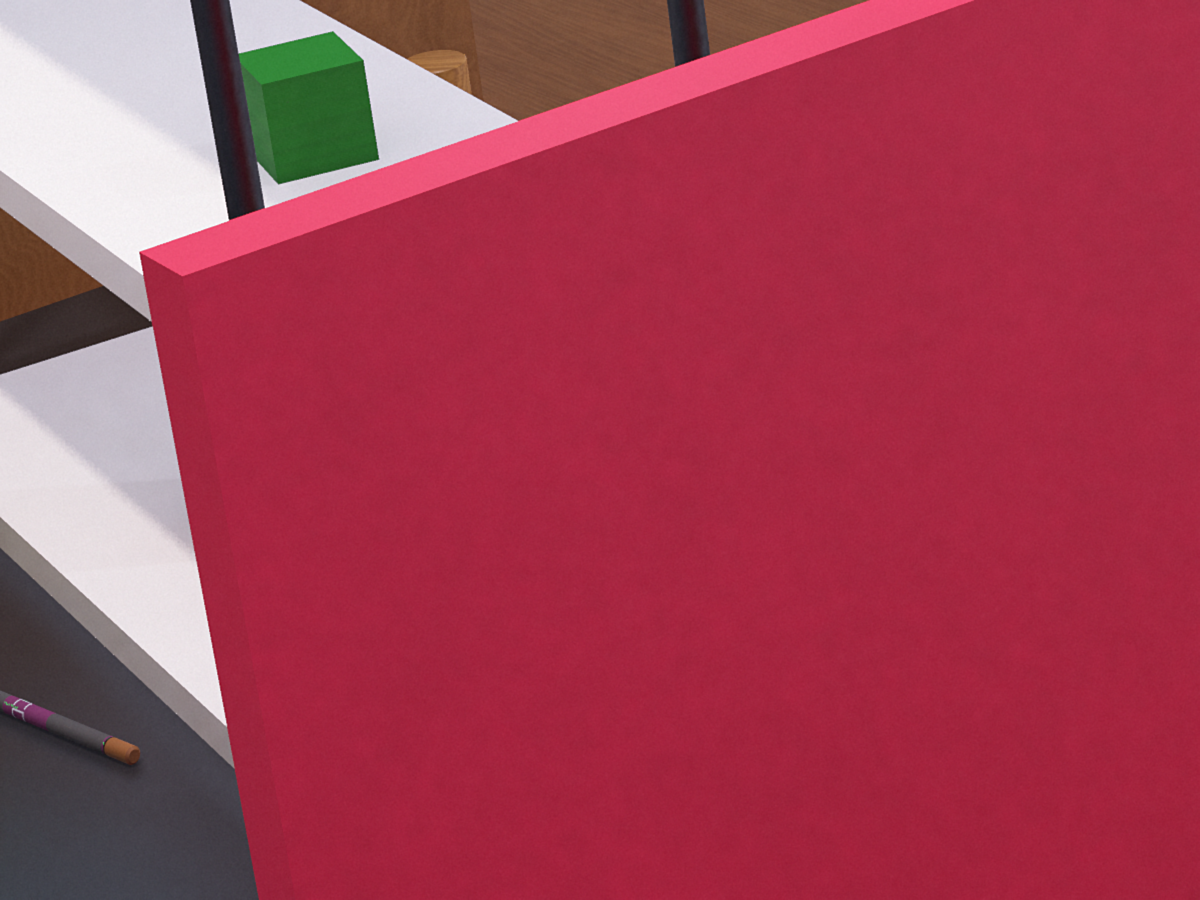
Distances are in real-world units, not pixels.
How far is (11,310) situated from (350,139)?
0.553 metres

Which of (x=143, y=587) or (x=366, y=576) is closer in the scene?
(x=366, y=576)

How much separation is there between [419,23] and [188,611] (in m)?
0.572

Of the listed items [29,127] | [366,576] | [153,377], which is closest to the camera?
[366,576]

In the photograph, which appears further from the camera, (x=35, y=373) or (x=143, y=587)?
(x=35, y=373)

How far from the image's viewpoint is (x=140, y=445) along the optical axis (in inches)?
69.70

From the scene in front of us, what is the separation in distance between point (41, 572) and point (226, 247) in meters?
0.830

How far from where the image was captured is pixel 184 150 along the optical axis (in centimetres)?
156.5

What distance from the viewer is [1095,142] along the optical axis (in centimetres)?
99.5

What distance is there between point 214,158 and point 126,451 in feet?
0.807

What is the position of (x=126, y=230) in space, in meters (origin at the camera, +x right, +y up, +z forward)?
(-0.169, 0.078, 1.498)

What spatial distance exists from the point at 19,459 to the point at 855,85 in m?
0.880

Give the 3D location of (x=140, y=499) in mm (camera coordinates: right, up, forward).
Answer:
(-188, -20, 1721)

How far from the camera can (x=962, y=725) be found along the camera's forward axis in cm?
102.8

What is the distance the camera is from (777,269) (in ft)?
3.131

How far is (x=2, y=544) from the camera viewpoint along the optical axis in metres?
1.733

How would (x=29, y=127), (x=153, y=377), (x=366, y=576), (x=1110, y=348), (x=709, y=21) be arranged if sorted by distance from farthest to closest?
(x=709, y=21)
(x=153, y=377)
(x=29, y=127)
(x=1110, y=348)
(x=366, y=576)

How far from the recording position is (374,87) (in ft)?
5.256

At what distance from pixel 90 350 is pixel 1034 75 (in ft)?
3.125

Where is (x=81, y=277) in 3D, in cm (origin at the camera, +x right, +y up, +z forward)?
(-25.4, 8.4, 205.5)

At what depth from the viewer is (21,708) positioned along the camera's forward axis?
1590 millimetres

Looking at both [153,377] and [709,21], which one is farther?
[709,21]

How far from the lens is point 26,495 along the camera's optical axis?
1739 millimetres
